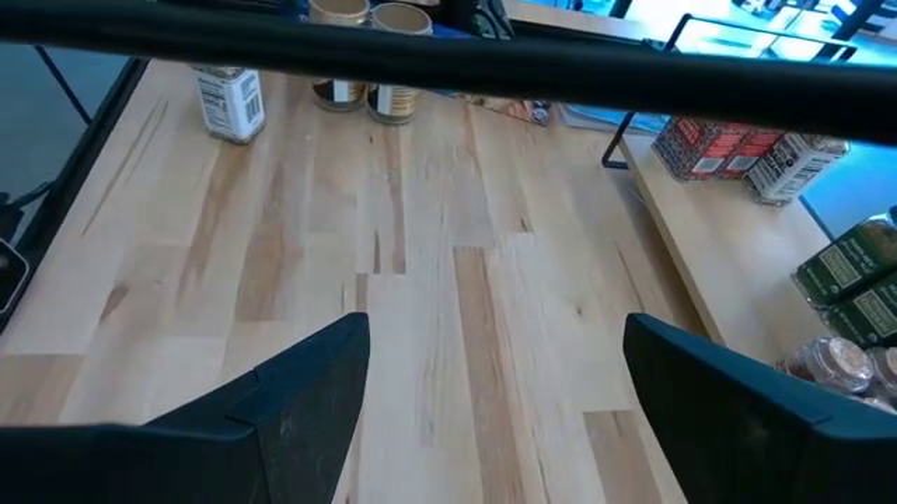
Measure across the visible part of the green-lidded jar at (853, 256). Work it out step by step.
True span: about 4.4 cm
Endpoints: (840, 236), (871, 283)
Span in pixels = sqrt((871 - 840)^2 + (283 - 236)^2) = 56 px
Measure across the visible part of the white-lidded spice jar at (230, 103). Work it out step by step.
True span: about 5.3 cm
Endpoints: (202, 107), (261, 99)
Span in pixels = sqrt((261 - 202)^2 + (107 - 99)^2) = 60 px
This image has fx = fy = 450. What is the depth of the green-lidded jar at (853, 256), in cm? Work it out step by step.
Depth = focal length * true span / span in pixels = 450 * 4.4 / 56 = 35.4 cm
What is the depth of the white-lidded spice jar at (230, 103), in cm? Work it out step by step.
Depth = focal length * true span / span in pixels = 450 * 5.3 / 60 = 39.8 cm
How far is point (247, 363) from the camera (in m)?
0.323
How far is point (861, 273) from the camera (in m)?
0.371
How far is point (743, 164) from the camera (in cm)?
49.1
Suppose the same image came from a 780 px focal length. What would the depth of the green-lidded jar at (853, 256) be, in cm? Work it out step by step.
Depth = focal length * true span / span in pixels = 780 * 4.4 / 56 = 61.3 cm
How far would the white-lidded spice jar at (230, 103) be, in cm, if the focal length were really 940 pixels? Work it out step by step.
Depth = focal length * true span / span in pixels = 940 * 5.3 / 60 = 83.0 cm
